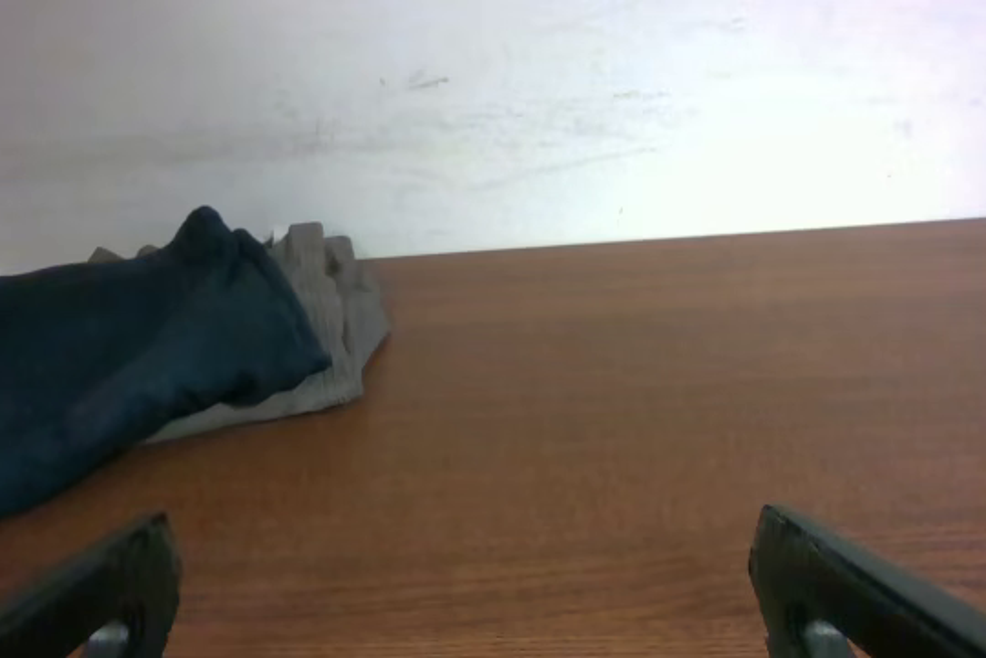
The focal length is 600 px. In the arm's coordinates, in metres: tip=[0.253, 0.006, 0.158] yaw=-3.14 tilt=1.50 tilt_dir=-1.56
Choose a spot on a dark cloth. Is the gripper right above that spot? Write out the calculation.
Dark cloth: at (84, 350)
Going straight down, the gripper lands: below the image
Gap right in the image ≈ -0.271 m
Gap up in the image ≈ 0.272 m
Image right, in the arm's axes = (cos(yaw), sin(yaw)) = (cos(-3.14), sin(-3.14)) = (-1.000, -0.002)
Image up, in the arm's axes = (-sin(yaw), cos(yaw)) = (0.002, -1.000)
Move = gap right × image right + gap up × image up = -0.271 × (-1.000, -0.002) + 0.272 × (0.002, -1.000) = (0.272, -0.271) m
Target = tip + move = (0.253, 0.006) + (0.272, -0.271) = (0.525, -0.265) m
Length of the move = √(0.272² + (-0.271)²) = 0.384 m
Lined up (within 0.02 m)? 0.384 ≥ 0.02, so no
